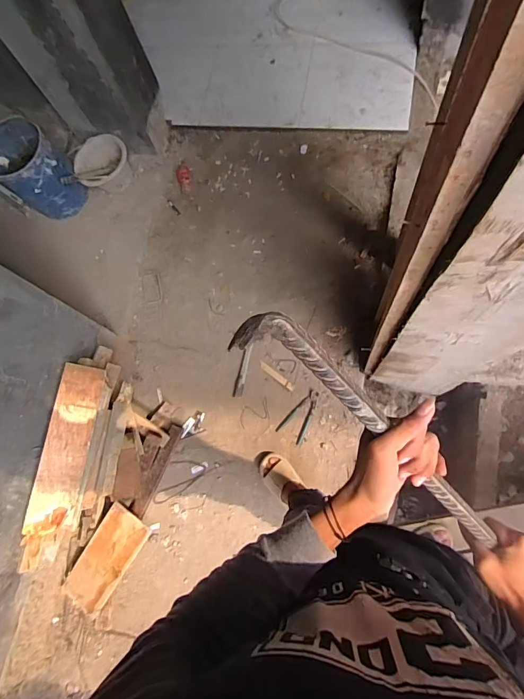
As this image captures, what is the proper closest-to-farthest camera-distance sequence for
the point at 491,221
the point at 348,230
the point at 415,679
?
the point at 415,679
the point at 491,221
the point at 348,230

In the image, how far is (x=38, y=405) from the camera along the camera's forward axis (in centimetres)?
135.9

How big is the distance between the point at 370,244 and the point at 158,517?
1470mm

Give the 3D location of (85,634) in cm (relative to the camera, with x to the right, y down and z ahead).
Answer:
(-66.9, 107.7, 154.7)

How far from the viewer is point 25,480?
1328 millimetres

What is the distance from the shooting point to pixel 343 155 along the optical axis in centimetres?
200.8

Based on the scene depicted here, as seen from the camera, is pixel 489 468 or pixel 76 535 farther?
pixel 489 468

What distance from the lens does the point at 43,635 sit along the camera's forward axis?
150.8 centimetres

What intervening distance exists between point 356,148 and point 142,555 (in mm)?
2047

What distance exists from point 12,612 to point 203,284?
1.424 metres

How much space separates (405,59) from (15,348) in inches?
88.09

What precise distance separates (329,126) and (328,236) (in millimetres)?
608

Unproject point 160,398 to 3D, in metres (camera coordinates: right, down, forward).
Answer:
(-0.438, 0.213, 1.773)

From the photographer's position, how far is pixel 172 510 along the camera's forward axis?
162.8cm

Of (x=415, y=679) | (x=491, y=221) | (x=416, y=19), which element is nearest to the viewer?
(x=415, y=679)

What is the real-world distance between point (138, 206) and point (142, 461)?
4.171 ft

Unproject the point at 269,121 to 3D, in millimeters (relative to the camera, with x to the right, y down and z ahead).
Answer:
(40, -1177, 2112)

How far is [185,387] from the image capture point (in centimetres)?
179.4

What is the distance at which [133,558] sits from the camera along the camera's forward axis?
155.2 centimetres

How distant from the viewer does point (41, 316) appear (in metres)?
1.352

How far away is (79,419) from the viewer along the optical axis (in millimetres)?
1405

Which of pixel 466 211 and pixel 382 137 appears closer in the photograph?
pixel 466 211

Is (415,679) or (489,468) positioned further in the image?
(489,468)
